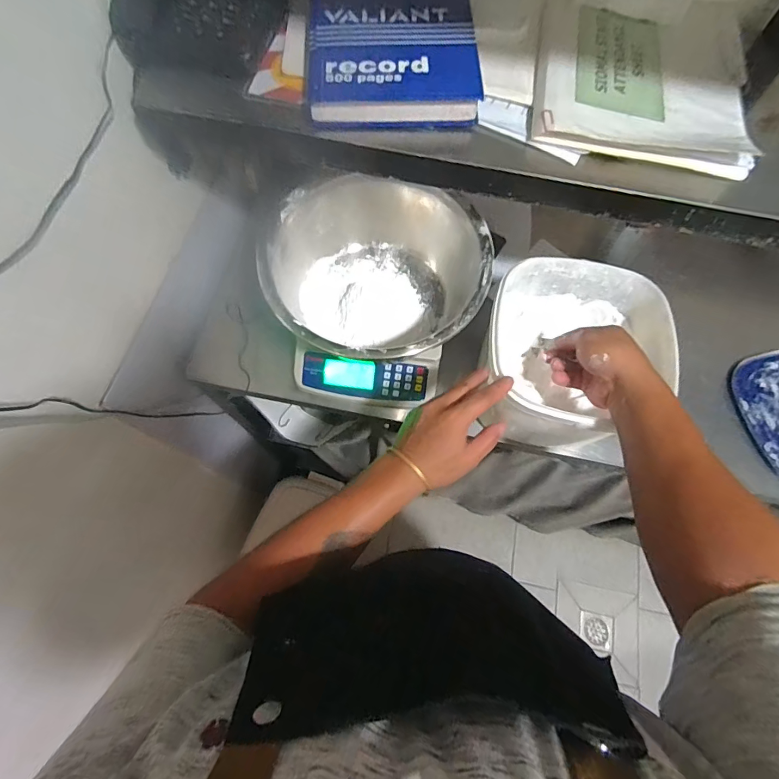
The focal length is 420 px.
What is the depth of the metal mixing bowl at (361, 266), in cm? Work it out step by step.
Edge pixels: (255, 262), (493, 262)
True size ≈ 33.4 cm
Size in pixels = 493 - 255 = 238 px
Distance = focal length * true size / size in pixels = 420 * 33.4 / 238 = 58.9 cm
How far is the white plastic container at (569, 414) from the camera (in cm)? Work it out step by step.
Edge pixels: (478, 361), (679, 360)
True size ≈ 26.5 cm
Size in pixels = sqrt((679 - 478)^2 + (361 - 360)^2) = 201 px
Distance = focal length * true size / size in pixels = 420 * 26.5 / 201 = 55.4 cm
